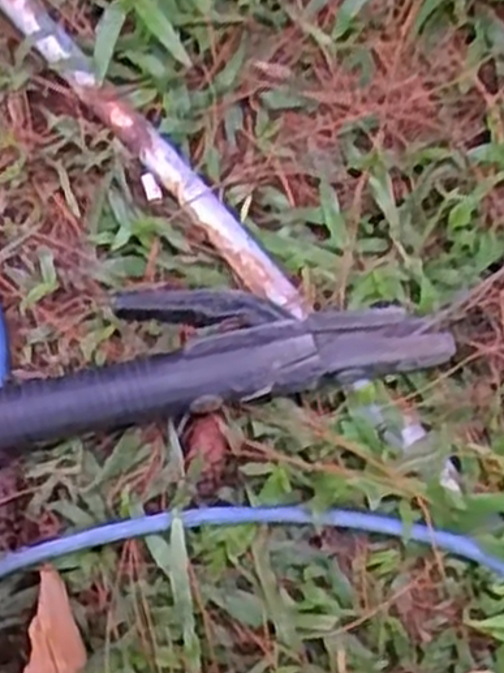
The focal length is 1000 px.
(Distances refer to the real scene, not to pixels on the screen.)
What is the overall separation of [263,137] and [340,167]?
0.052 m

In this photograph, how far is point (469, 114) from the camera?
664mm

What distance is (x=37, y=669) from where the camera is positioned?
50.1 cm

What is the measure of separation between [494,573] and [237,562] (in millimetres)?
146

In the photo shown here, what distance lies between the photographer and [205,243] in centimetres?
63.2

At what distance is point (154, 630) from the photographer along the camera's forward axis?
0.531 metres

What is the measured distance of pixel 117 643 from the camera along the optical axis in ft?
1.728

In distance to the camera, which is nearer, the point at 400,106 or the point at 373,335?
the point at 373,335

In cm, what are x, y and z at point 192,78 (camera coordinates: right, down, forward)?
(-4.0, -16.3, 66.8)

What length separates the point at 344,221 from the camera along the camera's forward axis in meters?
0.636

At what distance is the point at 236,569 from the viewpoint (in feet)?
1.834

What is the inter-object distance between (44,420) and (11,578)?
9.2 cm

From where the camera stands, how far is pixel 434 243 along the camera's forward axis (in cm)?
63.3

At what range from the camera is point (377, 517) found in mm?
571

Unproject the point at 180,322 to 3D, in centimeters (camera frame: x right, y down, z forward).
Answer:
(-4.3, -0.8, 60.6)

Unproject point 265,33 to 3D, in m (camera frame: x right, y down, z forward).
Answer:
(0.007, -0.194, 0.686)

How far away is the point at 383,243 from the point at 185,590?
245 millimetres

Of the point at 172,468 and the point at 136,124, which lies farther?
the point at 136,124

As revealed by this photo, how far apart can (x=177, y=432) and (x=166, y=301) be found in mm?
78

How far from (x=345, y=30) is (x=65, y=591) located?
393 mm
